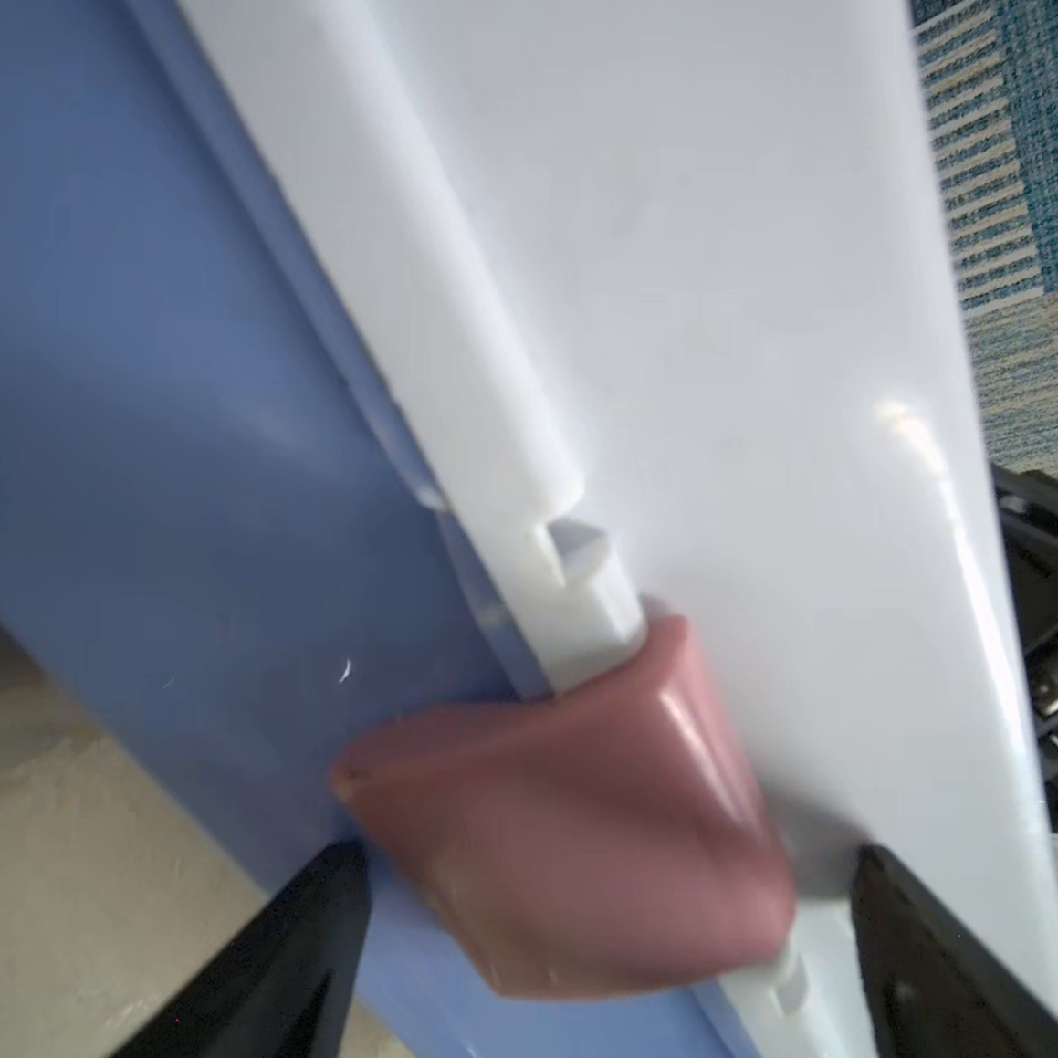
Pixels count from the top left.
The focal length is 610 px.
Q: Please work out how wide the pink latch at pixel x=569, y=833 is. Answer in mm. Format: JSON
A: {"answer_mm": 48}
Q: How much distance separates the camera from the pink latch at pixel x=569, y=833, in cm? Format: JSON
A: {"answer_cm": 7.8}
